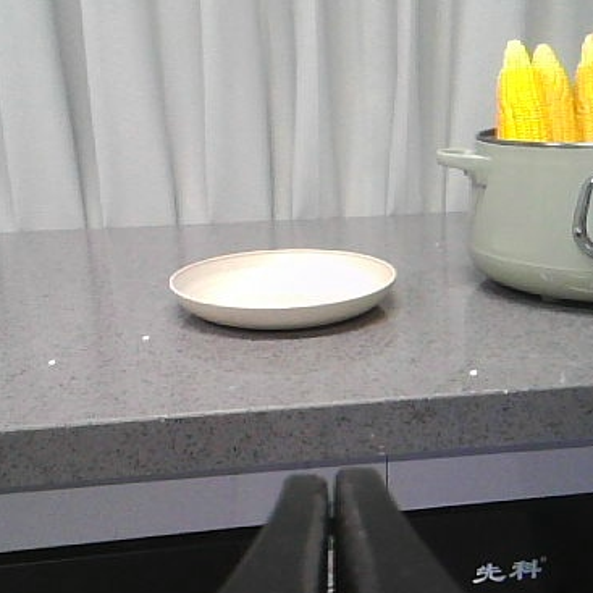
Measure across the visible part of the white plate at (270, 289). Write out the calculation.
Actual span ≈ 18.4 cm
Opposite edges: (172, 289), (388, 289)
Apparent span = 388 − 172 = 216 px
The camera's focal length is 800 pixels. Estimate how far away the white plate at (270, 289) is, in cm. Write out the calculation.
Distance from the camera = focal length × actual span / apparent span = 800 × 18.4 / 216 = 68.1 cm
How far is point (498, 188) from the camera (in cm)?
67.5
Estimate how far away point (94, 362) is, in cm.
58.6
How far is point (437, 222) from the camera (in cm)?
106.6
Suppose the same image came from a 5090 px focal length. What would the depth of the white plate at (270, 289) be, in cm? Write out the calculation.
Distance from the camera = focal length × actual span / apparent span = 5090 × 18.4 / 216 = 433.6 cm
